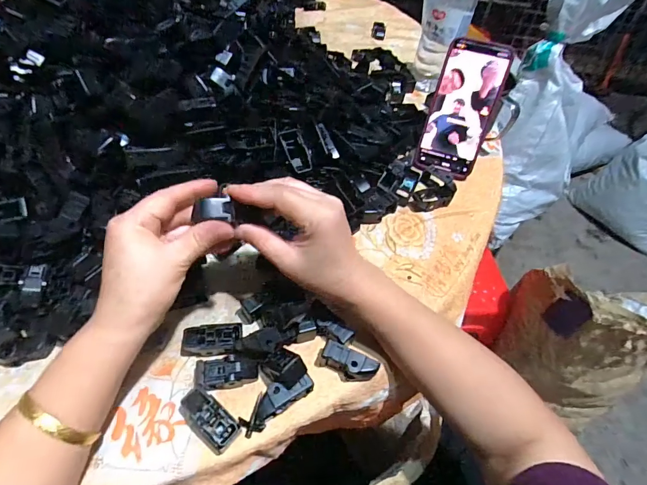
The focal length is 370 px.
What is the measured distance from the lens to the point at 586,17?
71.0cm

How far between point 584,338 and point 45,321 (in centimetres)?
71.2

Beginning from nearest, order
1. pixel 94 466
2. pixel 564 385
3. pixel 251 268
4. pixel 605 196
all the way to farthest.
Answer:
pixel 94 466 → pixel 251 268 → pixel 564 385 → pixel 605 196

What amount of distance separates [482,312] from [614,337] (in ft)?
0.721

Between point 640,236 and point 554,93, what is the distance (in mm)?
625

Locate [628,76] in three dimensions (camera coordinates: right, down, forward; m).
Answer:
(1.137, -0.619, 1.396)

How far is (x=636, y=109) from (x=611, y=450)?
3.885 feet

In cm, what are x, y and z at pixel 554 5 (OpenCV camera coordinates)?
(46.4, -47.6, 75.0)

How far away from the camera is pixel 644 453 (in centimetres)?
91.6

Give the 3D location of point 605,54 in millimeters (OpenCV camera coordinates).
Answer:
(1122, -748, 1489)

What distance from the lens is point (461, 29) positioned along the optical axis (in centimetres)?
51.8

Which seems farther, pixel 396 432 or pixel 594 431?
pixel 594 431

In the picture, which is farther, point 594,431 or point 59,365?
point 594,431

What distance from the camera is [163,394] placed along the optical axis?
30.8 centimetres

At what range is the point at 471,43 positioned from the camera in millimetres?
442

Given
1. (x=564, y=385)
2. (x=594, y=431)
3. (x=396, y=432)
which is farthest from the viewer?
(x=594, y=431)

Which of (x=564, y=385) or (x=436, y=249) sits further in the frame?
(x=564, y=385)

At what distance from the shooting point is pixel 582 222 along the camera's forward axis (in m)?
1.280

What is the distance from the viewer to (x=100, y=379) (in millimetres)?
248

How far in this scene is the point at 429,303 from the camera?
38.0 cm

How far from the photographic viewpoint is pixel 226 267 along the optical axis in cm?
38.6

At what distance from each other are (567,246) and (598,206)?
178 millimetres

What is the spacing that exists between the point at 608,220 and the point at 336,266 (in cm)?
128.8
